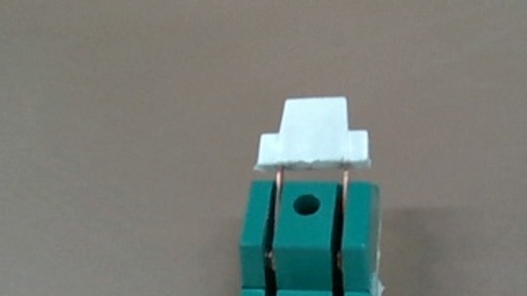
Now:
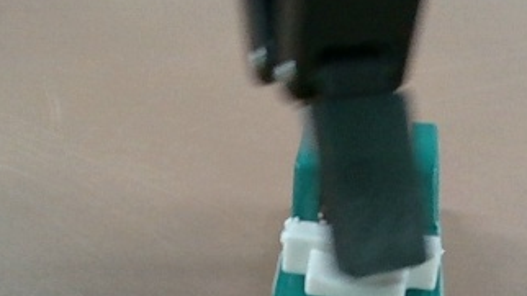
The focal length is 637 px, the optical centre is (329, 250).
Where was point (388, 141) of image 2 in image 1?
moved
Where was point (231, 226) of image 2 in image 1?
[199, 250]
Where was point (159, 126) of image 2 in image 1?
[126, 126]
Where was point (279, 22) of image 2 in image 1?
moved
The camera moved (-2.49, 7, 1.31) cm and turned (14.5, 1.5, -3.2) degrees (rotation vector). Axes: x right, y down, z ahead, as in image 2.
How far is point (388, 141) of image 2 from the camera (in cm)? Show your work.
In image 1: it moved, so can't triangulate
Estimated depth: about 14.0 cm
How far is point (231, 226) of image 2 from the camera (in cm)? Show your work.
In image 1: (199, 250)
Lens distortion: small
Without the rotation = (199, 250) rotated by (-14.5, -1.5, 3.2) degrees = (173, 407)
Shift in y = 407 - 226 = 181 px
Pixels from centre = 407 - 250 = 157 px
Depth = (focal length * move down - pixels from centre * move ahead) / shift = (637 * 7 - 157 * 1.31) / 181 = (4459 - 205.67) / 181 = 4253.33 / 181 = 23.5 cm
